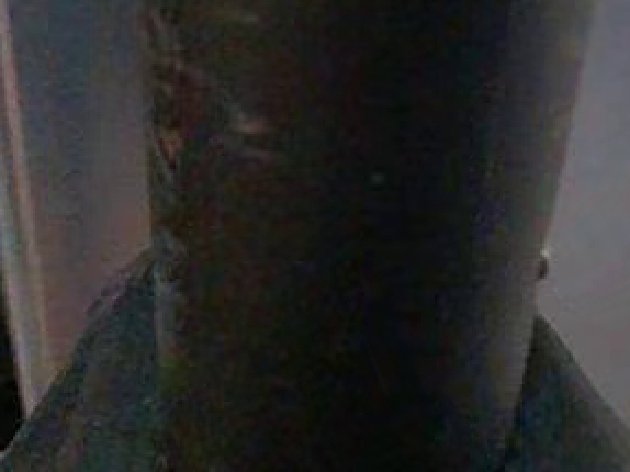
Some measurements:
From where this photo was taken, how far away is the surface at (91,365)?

0.066 m

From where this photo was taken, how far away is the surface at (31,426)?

0.064 m

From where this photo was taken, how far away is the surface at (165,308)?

0.057 m

